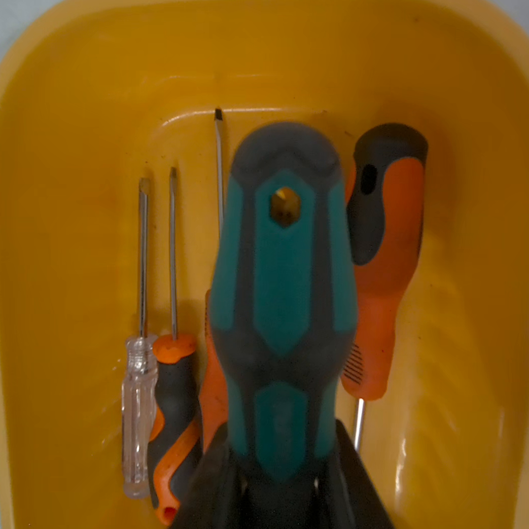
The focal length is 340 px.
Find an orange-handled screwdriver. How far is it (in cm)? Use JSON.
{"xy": [393, 146], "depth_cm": 11.8}
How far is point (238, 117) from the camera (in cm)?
14.9
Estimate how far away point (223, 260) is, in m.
0.064
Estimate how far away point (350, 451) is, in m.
0.079
